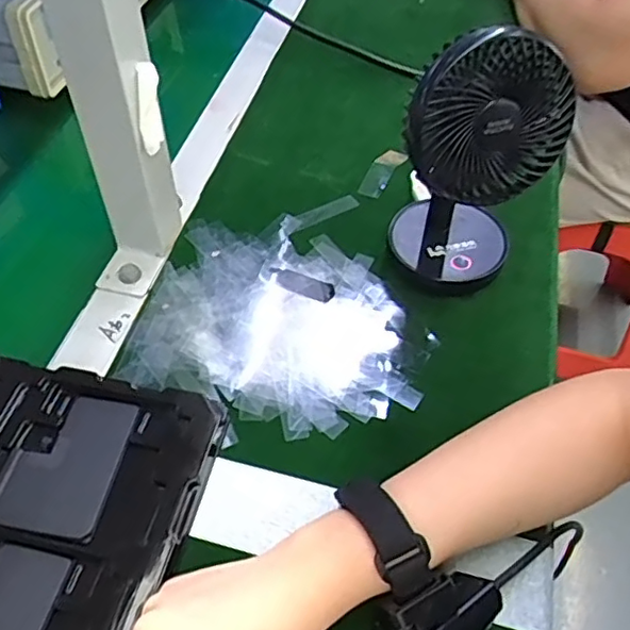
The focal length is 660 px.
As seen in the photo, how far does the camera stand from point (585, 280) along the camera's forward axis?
77.28 inches

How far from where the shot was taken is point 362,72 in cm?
77.0

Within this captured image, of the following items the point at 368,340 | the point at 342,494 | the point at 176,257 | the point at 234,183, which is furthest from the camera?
the point at 234,183

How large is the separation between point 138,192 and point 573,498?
1.156ft

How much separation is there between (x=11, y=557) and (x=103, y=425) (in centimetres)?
9.2

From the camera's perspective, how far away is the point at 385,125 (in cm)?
71.3

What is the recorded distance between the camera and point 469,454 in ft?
1.217

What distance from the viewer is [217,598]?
31.4 centimetres

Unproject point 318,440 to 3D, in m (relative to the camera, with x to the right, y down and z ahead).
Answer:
(0.002, 0.082, 0.429)

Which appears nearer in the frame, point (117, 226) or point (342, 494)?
point (342, 494)

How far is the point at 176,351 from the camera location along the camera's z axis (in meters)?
0.472

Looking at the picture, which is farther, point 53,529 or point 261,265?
point 261,265

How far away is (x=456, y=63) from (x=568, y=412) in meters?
0.223

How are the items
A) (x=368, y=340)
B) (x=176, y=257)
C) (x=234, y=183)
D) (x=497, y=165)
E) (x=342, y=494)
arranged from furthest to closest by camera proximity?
1. (x=234, y=183)
2. (x=176, y=257)
3. (x=368, y=340)
4. (x=497, y=165)
5. (x=342, y=494)

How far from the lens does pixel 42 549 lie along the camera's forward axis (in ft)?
1.217

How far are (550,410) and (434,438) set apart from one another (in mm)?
78

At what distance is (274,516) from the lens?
1.300 feet

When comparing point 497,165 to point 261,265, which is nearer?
point 497,165

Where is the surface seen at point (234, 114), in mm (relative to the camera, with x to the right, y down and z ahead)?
(-80, -201, 657)

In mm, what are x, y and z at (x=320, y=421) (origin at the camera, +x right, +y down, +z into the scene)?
(4, 71, 438)

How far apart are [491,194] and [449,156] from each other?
45mm

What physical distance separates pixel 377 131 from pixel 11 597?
545mm

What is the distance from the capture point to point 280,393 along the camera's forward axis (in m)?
0.450
